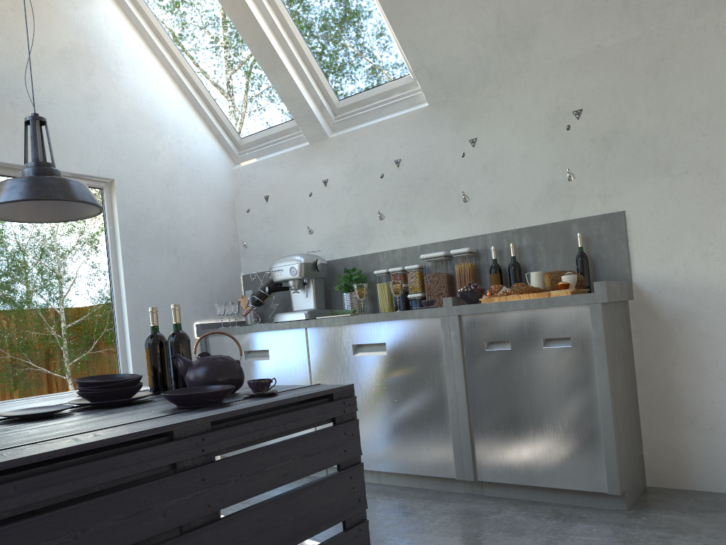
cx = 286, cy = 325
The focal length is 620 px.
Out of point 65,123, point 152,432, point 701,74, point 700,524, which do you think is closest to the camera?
point 152,432

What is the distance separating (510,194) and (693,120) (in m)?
0.95

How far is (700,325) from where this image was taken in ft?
10.3

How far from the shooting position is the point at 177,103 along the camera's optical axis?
15.6 feet

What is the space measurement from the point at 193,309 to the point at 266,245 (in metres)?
0.80

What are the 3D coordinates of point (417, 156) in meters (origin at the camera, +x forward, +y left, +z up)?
(4.07, -0.87, 1.11)

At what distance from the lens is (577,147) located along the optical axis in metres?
3.44

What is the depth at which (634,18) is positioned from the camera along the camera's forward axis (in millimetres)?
3168

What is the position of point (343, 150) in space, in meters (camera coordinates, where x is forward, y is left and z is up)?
(4.43, -0.42, 1.25)

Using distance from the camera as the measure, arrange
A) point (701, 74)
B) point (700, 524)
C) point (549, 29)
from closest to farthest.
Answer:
point (700, 524) < point (701, 74) < point (549, 29)

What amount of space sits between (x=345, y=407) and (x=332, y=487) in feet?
0.89

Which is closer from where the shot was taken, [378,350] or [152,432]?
[152,432]

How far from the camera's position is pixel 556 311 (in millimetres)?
3045

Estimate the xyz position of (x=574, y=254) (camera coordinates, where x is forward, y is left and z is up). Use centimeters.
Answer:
(347, -162, 40)

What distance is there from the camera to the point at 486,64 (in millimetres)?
3644

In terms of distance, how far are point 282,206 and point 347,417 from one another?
2973 millimetres

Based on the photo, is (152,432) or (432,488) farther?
(432,488)

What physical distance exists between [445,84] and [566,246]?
125cm

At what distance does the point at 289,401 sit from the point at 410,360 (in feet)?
5.94

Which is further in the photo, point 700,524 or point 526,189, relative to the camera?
point 526,189

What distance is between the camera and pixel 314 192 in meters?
4.62

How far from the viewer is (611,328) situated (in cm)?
299

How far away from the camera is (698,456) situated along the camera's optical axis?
316 cm
